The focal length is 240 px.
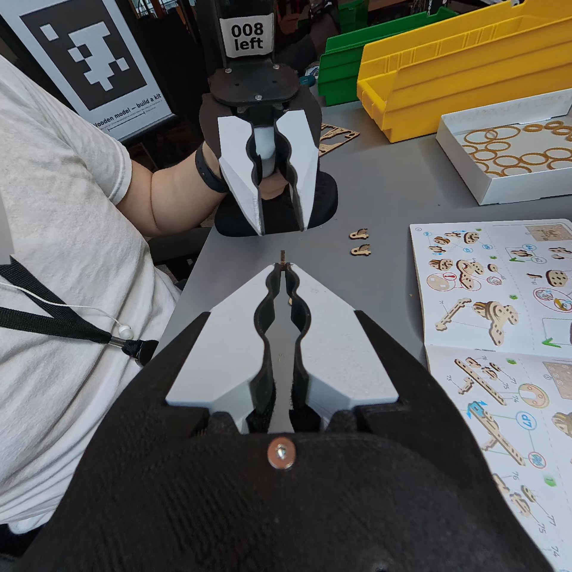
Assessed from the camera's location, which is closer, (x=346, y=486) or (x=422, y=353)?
(x=346, y=486)

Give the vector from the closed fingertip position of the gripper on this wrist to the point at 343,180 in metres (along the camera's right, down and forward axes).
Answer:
(0.091, -0.152, 0.222)

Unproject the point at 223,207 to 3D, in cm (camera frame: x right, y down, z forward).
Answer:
(-9.6, -12.0, 36.9)

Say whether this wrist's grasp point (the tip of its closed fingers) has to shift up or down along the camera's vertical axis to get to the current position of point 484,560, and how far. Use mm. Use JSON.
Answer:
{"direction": "down", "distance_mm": 56}

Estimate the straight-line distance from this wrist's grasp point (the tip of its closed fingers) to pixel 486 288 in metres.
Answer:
0.178

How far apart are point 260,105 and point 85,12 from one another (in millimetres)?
625

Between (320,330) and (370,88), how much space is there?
547 millimetres

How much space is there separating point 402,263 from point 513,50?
0.339 m

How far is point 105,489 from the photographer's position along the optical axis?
48mm

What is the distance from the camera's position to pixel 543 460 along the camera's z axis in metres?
0.138

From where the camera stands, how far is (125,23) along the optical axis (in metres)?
0.518

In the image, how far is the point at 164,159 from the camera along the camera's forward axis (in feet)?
6.954

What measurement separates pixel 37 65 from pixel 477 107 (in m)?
0.805

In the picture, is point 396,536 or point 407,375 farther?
point 407,375

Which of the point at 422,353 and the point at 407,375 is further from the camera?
the point at 422,353

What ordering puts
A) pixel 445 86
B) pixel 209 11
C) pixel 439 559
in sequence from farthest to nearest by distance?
1. pixel 209 11
2. pixel 445 86
3. pixel 439 559

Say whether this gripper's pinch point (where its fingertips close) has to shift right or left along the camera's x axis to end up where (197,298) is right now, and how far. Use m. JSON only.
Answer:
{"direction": "left", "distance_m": 0.105}

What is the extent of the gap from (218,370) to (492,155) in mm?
442

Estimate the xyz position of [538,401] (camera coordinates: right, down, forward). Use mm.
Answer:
(161, 74, 154)

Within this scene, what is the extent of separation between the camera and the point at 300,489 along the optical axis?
1.78 inches

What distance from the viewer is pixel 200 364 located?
0.243 ft

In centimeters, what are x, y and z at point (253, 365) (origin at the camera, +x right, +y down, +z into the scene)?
(-1.0, 2.4, 7.3)

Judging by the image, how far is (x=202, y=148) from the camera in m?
0.307

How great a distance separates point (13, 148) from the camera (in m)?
0.211

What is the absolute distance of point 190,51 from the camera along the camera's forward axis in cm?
105.3

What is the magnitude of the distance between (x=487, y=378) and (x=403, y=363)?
0.146 metres

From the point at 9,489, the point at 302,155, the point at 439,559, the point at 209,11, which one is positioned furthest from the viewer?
the point at 209,11
